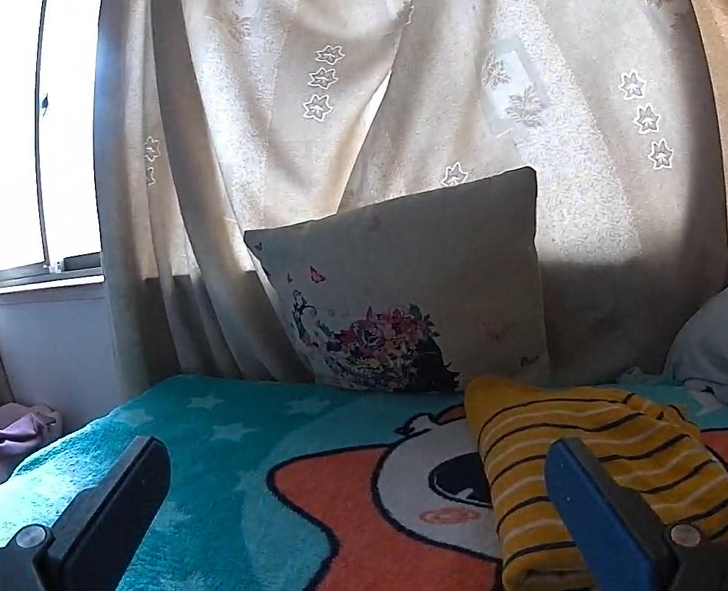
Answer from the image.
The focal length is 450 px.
### Depth order question: does the spot at (151, 431) come after the spot at (250, 130) going away from the camera? Answer yes or no.
No

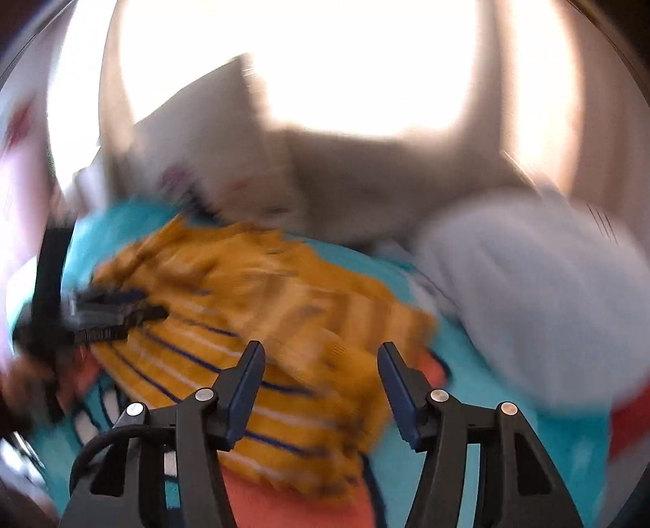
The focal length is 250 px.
### Depth order question: does the spot at (276, 460) come after the spot at (402, 263) going away from the camera? Answer yes or no.
No

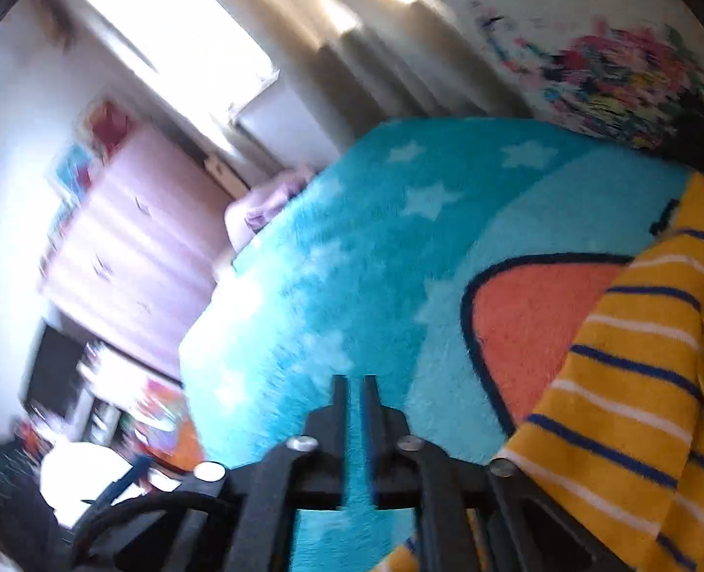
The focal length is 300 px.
### Depth order question: does the spot at (354, 146) come after the spot at (165, 259) going away from the camera? Answer yes or no.
No

